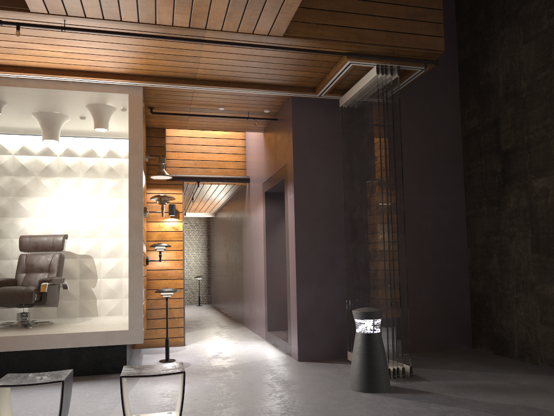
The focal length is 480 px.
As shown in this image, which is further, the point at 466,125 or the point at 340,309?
the point at 466,125

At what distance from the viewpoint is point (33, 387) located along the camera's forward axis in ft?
14.7

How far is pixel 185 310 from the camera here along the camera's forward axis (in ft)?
40.9

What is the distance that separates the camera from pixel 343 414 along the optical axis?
136 inches

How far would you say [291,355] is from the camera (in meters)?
5.67

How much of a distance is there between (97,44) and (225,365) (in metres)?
3.46

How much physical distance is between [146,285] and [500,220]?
457 cm

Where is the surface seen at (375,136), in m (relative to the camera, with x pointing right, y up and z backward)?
(0.95, 0.93, -4.66)

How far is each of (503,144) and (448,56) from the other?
1546 millimetres

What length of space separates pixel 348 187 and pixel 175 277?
9.37 ft

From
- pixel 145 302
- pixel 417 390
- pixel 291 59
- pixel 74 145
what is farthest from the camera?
pixel 74 145

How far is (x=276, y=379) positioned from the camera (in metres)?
4.58

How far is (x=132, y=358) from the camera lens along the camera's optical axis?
584 cm

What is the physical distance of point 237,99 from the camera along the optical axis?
5710mm

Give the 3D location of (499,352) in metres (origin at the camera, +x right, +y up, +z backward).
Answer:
(2.55, -1.39, -5.50)

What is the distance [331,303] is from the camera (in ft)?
18.3

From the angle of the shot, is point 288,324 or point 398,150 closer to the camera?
point 398,150

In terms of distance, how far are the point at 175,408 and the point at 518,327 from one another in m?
3.74

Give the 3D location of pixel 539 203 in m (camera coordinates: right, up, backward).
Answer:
(2.69, 0.29, -4.91)

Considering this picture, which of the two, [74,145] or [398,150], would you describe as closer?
[398,150]

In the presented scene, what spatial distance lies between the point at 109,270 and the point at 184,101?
247 cm

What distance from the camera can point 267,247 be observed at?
7007 millimetres

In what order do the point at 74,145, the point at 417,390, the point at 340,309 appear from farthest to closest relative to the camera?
the point at 74,145 → the point at 340,309 → the point at 417,390
